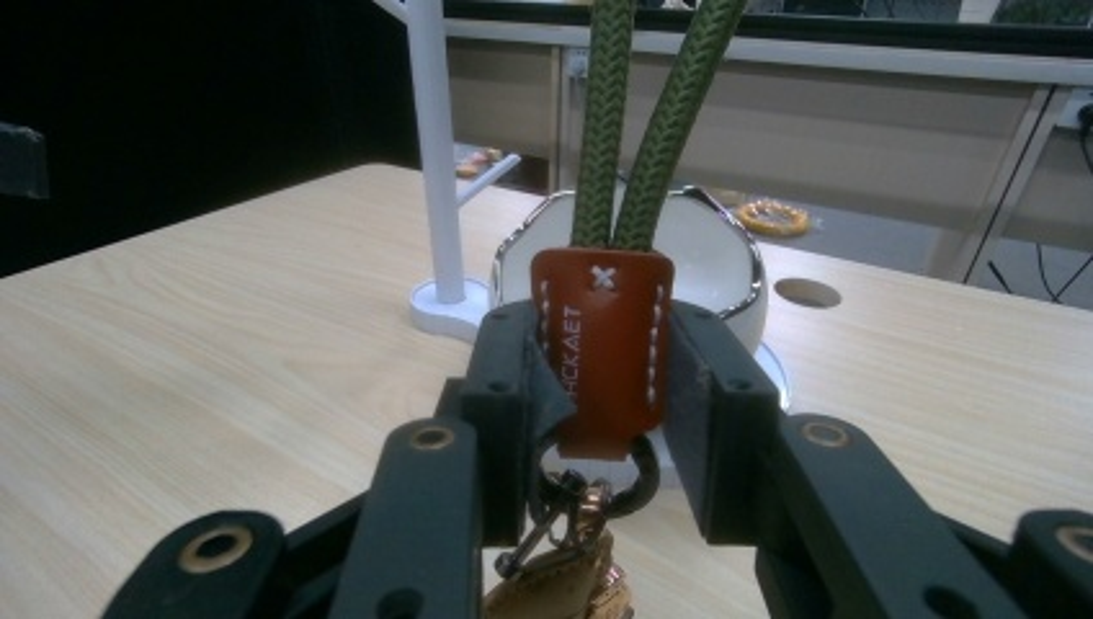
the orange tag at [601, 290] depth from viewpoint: 76 millimetres
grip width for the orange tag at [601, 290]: 19 millimetres
